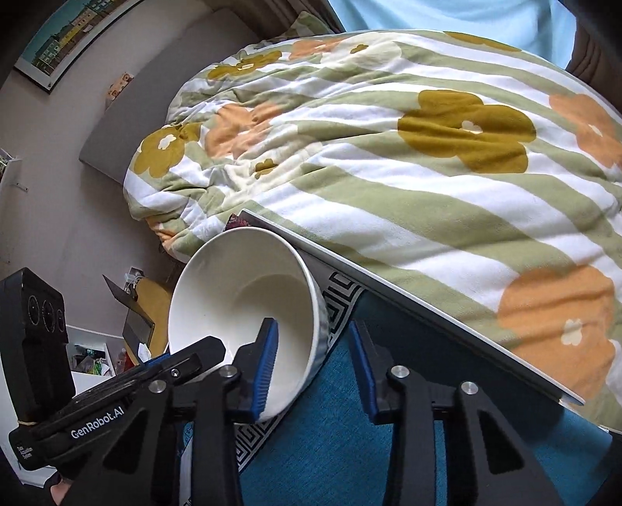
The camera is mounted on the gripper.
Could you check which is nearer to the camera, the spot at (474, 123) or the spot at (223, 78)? The spot at (474, 123)
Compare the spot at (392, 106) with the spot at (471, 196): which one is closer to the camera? The spot at (471, 196)
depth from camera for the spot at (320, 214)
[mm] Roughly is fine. 381mm
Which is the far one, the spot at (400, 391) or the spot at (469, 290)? The spot at (469, 290)
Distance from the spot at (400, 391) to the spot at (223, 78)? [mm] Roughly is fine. 1001mm
